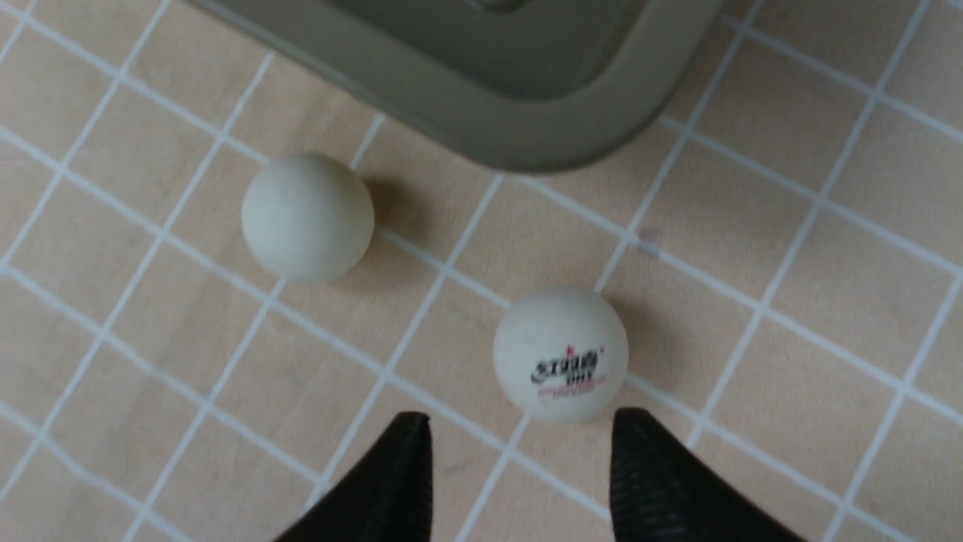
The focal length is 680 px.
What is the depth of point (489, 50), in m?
0.237
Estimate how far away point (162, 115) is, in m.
0.250
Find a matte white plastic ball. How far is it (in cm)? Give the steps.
Position in the image: (309, 209)
Edge pixels: (241, 217), (373, 217)
Size in pixels = 373 - 241 = 132 px
Actual size ≈ 3.9 cm
Depth = focal length × actual size / size in pixels = 680 × 3.9 / 132 = 20.1 cm
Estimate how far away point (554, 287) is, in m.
0.199
